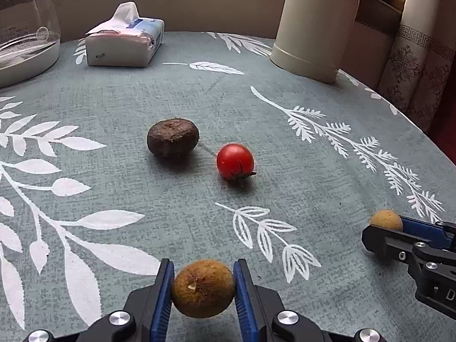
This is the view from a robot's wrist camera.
Which direction should a lid resting on the cream thermos be shifted in the image to cover the red tomato at (235,161) instead, right or left?
a: left b: right
a
Of the rough-skinned brown fruit at (202,288) or the tissue pack, which one would someone be wrong to call the one on the right in this photo?
a: the rough-skinned brown fruit b: the tissue pack
b
Which of the cream thermos or the rough-skinned brown fruit at (202,288) would come nearer the other if slid rightward in the camera's view?
a: the cream thermos b: the rough-skinned brown fruit
b
If detections are sorted by top-left-origin y in ascending order, which comes first, the red tomato at (235,161) or the cream thermos?
a: the cream thermos b: the red tomato
a
Horizontally in the camera view, the space between the tissue pack and the red tomato at (235,161) lies on which side of the red tomato at (235,161), right or left?
a: right b: left
b
